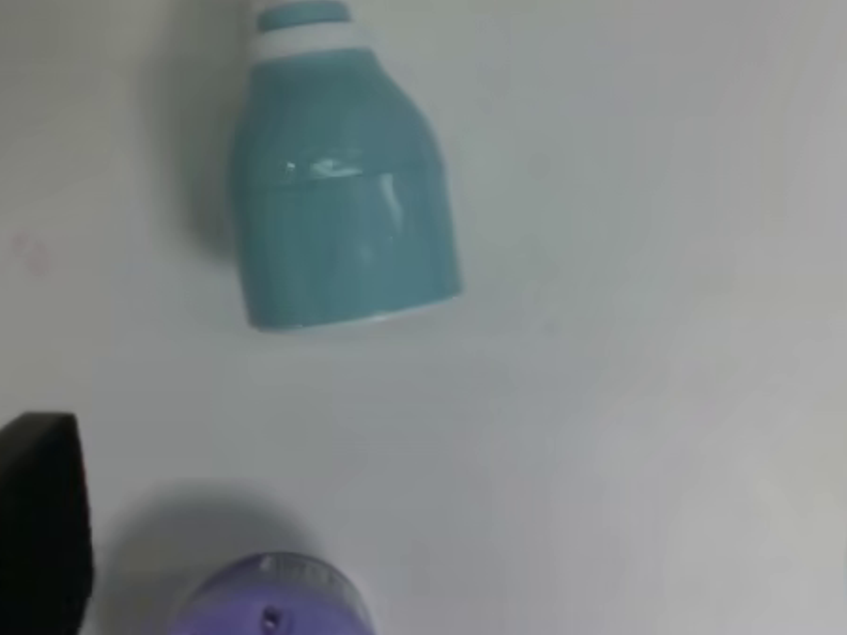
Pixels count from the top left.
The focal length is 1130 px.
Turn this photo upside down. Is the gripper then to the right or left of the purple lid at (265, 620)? Left
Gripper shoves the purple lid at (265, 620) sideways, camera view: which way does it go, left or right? Left
